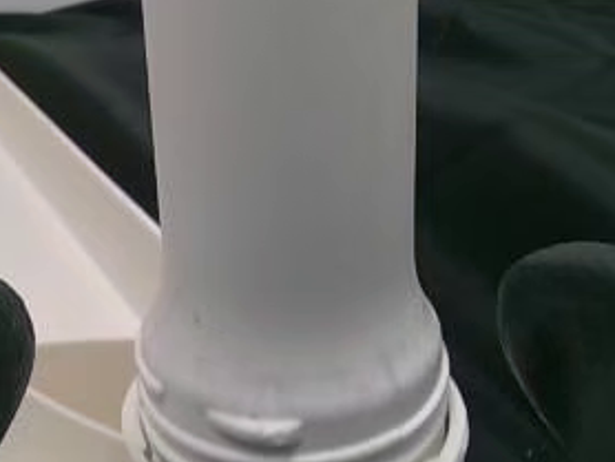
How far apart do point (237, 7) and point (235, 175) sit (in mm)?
20

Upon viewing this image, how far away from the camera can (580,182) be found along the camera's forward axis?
0.28 meters

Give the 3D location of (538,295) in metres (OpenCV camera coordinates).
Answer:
(0.024, 0.007, 0.099)

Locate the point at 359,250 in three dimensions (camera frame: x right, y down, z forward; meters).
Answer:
(0.006, 0.002, 0.113)

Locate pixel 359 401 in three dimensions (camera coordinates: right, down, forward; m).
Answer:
(0.006, 0.021, 0.115)

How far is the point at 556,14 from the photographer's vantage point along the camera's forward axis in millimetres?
474

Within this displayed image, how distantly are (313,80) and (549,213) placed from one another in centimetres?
17.9

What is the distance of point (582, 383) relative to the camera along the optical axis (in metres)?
0.09

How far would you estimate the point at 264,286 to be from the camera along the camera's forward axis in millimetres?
112

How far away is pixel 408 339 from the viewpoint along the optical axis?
12.0 cm

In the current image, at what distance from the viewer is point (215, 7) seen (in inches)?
3.86

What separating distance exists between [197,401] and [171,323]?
0.43 inches

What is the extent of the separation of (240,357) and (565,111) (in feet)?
0.86

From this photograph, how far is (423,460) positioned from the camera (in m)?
0.12

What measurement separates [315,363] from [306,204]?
2.1cm

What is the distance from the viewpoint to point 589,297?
91 mm

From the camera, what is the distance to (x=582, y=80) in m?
0.39

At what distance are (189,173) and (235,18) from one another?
2.1cm
